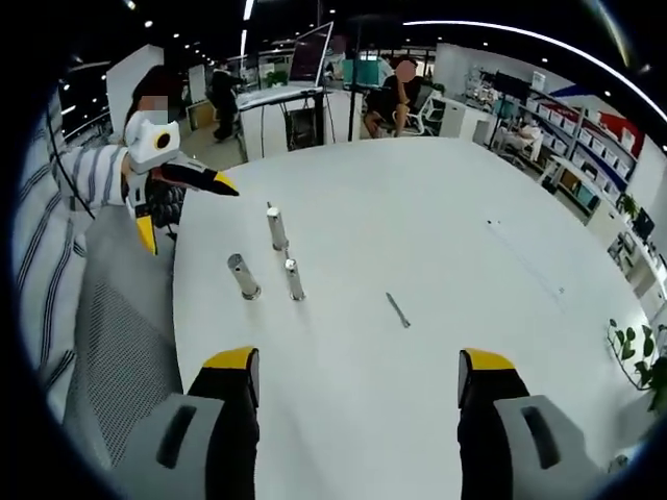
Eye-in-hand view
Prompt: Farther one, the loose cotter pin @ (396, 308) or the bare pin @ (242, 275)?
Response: loose cotter pin

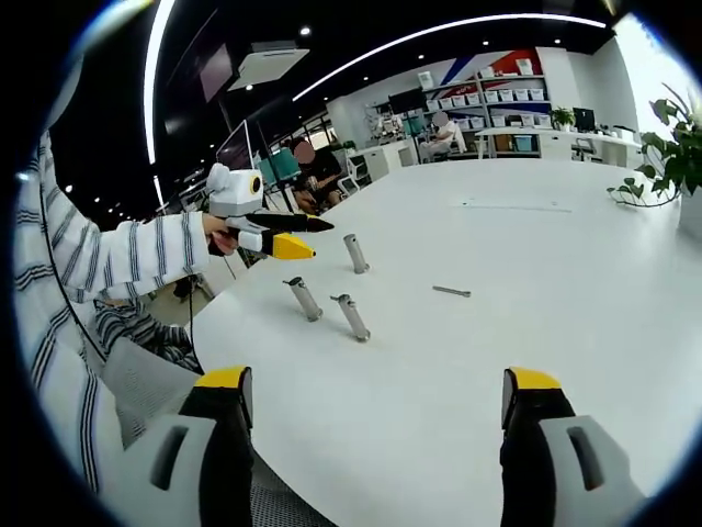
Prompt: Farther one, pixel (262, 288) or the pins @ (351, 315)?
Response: pixel (262, 288)

